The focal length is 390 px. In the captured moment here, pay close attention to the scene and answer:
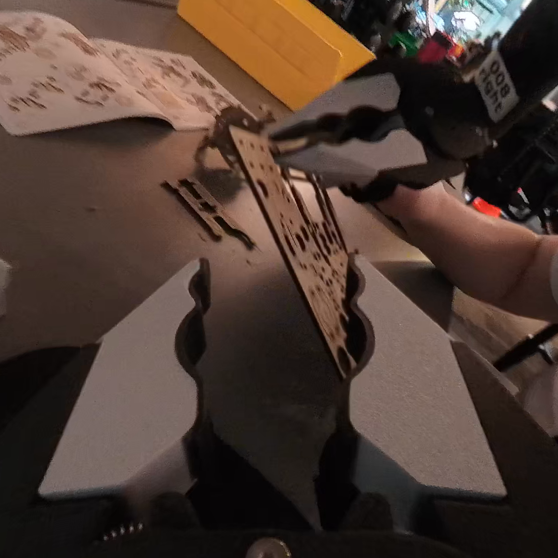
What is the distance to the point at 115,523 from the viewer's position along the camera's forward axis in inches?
2.41

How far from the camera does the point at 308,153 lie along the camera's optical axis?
229 mm

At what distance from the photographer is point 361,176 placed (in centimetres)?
24.3

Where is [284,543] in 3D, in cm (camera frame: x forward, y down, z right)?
(5.1, 3.6, 0.1)

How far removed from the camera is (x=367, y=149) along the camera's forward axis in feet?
0.792

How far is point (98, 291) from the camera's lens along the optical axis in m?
0.217

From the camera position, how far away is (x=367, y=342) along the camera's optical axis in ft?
0.306

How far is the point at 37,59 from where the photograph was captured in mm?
318

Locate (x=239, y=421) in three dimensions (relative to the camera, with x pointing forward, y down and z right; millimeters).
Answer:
(207, 78, -21)

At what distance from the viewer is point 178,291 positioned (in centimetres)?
11.2

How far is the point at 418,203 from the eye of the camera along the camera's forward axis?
390 mm
